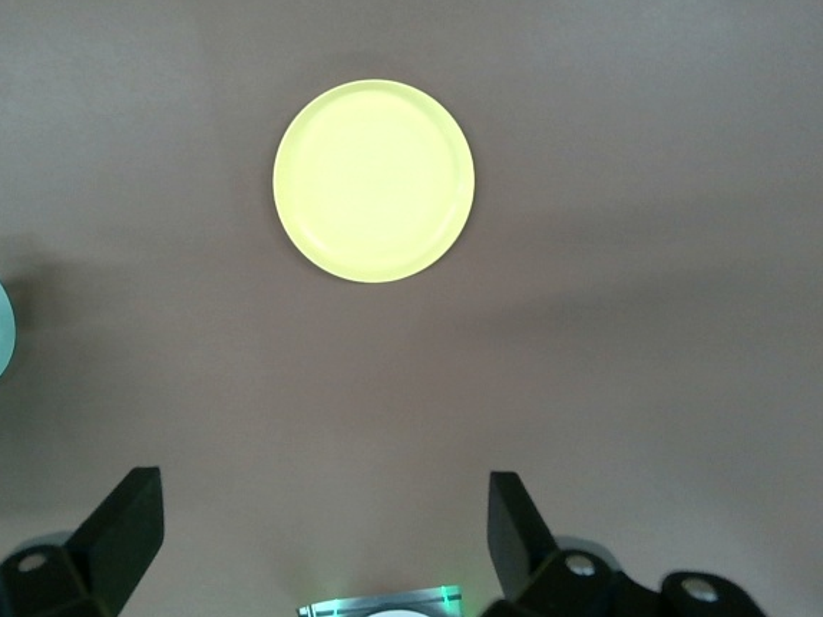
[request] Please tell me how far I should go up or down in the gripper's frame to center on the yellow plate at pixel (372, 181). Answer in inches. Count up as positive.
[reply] 4.4
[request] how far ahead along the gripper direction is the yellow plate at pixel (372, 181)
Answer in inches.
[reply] 14.6
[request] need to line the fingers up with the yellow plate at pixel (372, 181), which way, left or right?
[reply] right
